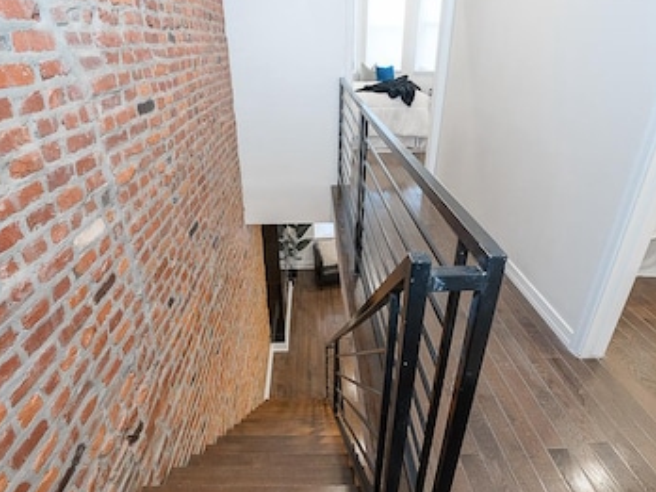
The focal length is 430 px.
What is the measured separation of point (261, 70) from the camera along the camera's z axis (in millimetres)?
3634

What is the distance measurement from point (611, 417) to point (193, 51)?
2.71 metres

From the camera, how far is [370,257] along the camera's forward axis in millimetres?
2534

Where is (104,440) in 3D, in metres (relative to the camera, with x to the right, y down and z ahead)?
(-0.68, 0.59, 1.23)

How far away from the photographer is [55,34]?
3.57ft

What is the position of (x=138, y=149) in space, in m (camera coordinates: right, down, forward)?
(-0.71, -0.35, 1.57)

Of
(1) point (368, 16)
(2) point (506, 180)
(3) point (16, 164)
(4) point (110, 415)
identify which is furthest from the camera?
(1) point (368, 16)

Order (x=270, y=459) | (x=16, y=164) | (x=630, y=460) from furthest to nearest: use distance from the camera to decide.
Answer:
(x=270, y=459) > (x=630, y=460) > (x=16, y=164)

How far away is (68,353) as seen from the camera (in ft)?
3.48

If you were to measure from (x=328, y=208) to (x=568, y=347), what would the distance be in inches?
101

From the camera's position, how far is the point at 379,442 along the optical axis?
109 centimetres

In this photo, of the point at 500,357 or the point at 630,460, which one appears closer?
the point at 630,460

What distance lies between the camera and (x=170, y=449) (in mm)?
1729

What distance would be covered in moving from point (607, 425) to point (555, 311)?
65 centimetres

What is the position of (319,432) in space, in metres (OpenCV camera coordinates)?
(-0.06, 1.04, 2.30)

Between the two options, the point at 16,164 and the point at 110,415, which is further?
the point at 110,415

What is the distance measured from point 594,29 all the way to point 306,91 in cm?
229

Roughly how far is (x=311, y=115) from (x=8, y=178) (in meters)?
3.15

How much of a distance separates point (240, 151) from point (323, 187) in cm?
84

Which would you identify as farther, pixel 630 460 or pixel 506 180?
pixel 506 180

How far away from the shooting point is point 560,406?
177 cm

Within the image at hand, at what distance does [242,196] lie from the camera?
4.03m

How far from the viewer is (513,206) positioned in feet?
8.51
